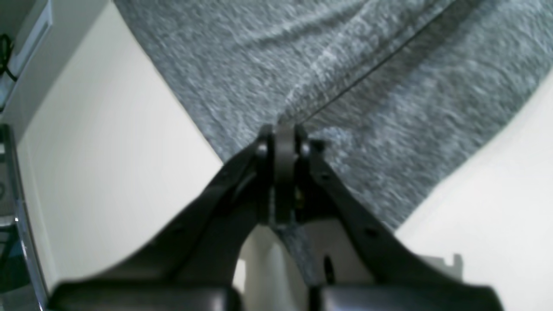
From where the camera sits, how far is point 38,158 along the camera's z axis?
332 millimetres

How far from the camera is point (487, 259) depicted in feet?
0.37

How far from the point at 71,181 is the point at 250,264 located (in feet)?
0.88

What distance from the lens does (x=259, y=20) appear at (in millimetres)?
182

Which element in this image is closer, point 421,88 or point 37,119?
point 421,88

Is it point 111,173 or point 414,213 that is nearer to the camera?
point 414,213

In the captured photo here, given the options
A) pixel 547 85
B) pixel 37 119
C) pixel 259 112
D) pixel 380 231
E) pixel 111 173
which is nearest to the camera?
pixel 380 231

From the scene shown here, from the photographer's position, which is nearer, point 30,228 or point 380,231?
point 380,231

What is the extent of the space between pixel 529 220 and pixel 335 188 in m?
0.10

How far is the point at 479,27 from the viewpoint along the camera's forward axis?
12.2cm

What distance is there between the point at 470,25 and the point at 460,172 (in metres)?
0.08

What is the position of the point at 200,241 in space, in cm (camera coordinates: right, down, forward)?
(-2.1, 2.2, 6.1)

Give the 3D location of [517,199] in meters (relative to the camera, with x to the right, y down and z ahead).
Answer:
(0.112, 0.020, 0.110)

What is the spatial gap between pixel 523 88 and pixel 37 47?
0.59 m

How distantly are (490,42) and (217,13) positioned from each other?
0.19m

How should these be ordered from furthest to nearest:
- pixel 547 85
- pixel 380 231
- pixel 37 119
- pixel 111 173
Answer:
pixel 37 119, pixel 111 173, pixel 547 85, pixel 380 231

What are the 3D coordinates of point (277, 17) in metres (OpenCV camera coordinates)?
(-0.003, -0.105, 0.175)

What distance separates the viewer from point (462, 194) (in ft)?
0.39

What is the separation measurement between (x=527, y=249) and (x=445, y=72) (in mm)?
95

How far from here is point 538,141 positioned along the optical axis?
10.8cm

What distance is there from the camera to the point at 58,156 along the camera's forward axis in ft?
1.00

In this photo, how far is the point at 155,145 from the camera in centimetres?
22.3

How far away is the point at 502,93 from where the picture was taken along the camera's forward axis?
11.5cm
